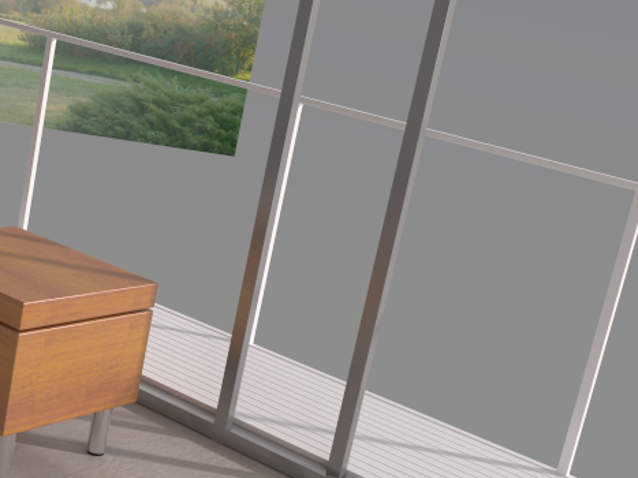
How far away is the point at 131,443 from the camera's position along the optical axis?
382 centimetres

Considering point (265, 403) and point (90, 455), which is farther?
point (265, 403)

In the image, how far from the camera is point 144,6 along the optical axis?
2394 cm

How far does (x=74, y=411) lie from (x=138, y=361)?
282 mm

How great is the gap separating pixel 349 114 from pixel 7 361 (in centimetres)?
182

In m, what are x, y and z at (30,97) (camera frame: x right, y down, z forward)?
(-5.73, -2.82, 23.72)

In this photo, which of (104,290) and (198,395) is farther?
(198,395)

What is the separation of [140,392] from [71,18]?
67.2ft

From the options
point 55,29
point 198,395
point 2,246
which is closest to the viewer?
point 2,246

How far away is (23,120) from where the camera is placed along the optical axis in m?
23.8

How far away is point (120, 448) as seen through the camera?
3753mm

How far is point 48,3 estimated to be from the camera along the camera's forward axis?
76.6 feet

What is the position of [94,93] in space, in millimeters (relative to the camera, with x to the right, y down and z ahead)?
(-4495, -2930, 24082)

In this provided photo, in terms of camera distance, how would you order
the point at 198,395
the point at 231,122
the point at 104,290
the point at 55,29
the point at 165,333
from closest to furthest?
the point at 104,290, the point at 198,395, the point at 165,333, the point at 55,29, the point at 231,122

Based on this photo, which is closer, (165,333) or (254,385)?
(254,385)

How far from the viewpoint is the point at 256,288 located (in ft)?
12.7

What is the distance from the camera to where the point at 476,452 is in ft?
13.8

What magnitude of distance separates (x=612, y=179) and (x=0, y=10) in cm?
2081

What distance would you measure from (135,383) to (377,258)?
82 centimetres

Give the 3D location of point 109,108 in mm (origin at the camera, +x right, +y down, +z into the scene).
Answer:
(-4220, -2644, 24260)

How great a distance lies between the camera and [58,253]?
12.1 ft

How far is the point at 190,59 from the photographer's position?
80.4 feet

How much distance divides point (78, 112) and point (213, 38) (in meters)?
3.12
